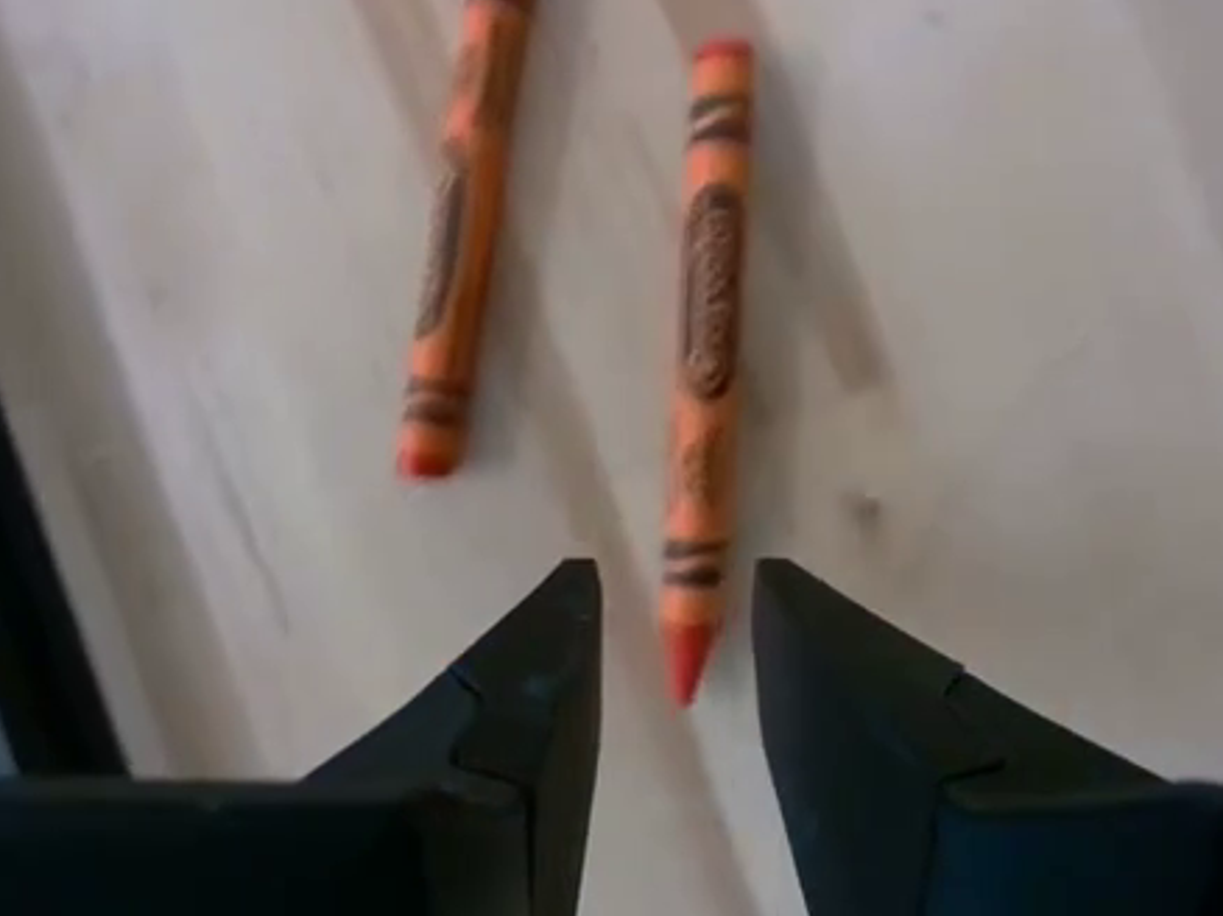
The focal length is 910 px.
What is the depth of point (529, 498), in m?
0.138
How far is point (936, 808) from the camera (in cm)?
6.1
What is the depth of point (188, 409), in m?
0.149
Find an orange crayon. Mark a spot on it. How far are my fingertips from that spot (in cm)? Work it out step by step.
Where the fingertips would meet: at (687, 606), depth ≈ 11.0 cm
Orange crayon: at (719, 157), depth ≈ 12.2 cm
Forward = object depth − fingertip depth = 12.2 − 11.0 = 1.2 cm
Right of the fingertips ≈ 0.5 cm
Down from the fingertips ≈ -5.8 cm
Total distance = √(forward² + right² + down²) = √(1.2² + 0.5² + (-5.8)²) = 5.9 cm
